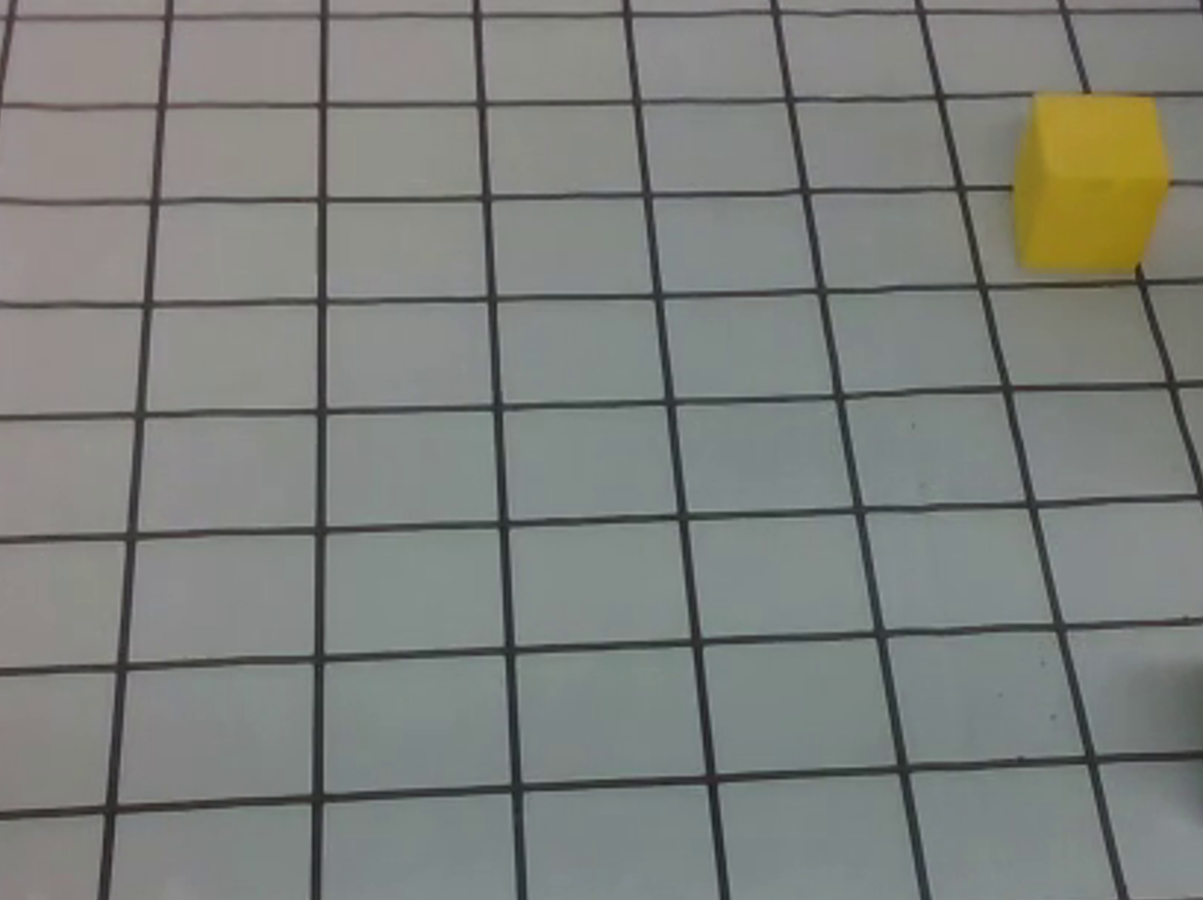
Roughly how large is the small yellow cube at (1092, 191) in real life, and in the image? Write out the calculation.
Real size: about 6.0 cm
Endpoints: (1092, 95), (1092, 269)
Size in pixels = 269 - 95 = 174 px
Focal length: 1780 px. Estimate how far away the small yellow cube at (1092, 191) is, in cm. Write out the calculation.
Depth = focal length * real size / size in pixels = 1780 * 6.0 / 174 = 61.4 cm
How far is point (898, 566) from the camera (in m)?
0.58
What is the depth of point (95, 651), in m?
0.54
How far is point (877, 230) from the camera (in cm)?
65.9
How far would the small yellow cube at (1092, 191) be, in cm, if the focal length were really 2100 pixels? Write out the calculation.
Depth = focal length * real size / size in pixels = 2100 * 6.0 / 174 = 72.4 cm
